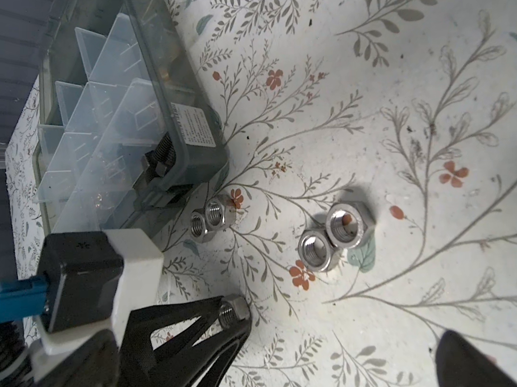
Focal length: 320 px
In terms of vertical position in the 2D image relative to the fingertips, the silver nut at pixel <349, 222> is further up.
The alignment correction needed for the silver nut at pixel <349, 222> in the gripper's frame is 4.4 cm to the right and 2.6 cm down.
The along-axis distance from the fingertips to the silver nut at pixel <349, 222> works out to 9.2 cm.
